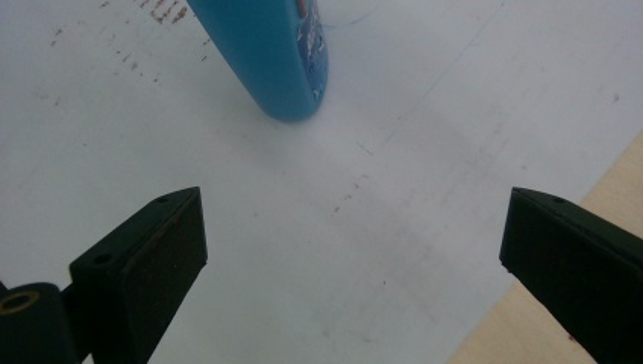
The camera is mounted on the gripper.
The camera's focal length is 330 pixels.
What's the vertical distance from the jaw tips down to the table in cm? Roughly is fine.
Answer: The tips are 12 centimetres up.
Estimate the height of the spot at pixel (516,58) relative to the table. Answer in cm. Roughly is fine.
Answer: Its height is 0 centimetres.
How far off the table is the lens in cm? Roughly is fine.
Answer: It's 23 centimetres up.
